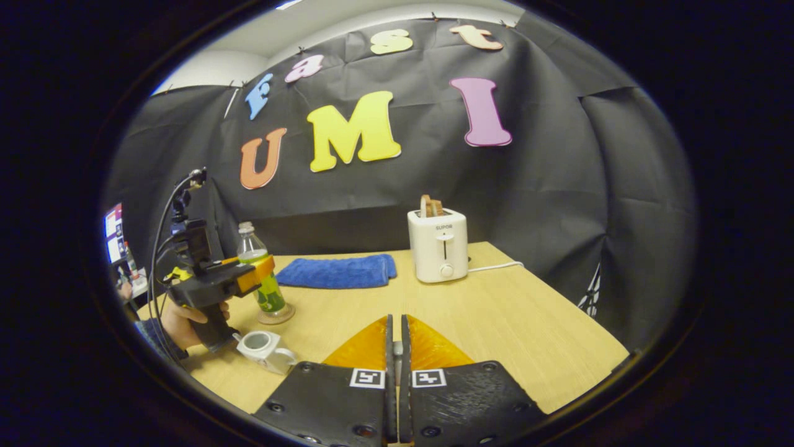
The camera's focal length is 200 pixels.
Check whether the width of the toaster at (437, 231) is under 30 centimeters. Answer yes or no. yes
